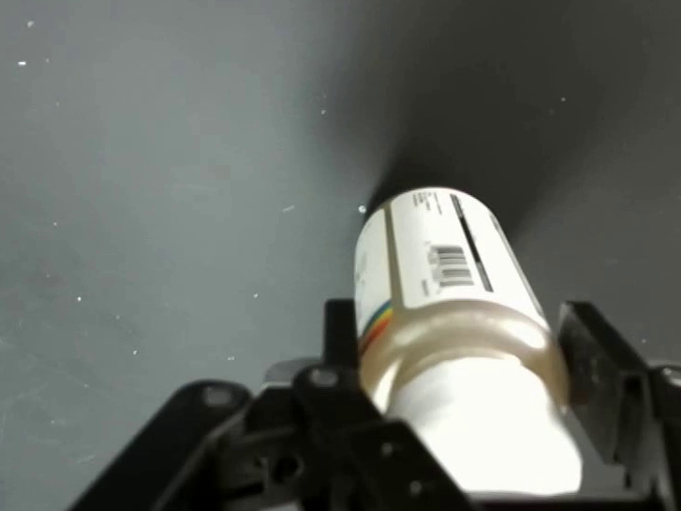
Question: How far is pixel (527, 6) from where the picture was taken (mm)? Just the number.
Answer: 214

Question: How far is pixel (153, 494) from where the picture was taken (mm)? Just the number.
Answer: 92

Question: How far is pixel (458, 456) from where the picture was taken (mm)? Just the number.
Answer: 131

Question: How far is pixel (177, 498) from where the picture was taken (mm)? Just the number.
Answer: 92

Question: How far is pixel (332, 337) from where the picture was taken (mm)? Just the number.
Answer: 145

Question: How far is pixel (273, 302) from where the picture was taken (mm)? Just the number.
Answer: 258

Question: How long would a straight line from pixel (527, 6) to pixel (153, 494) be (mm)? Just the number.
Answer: 184

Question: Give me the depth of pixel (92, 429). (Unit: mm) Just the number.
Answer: 283

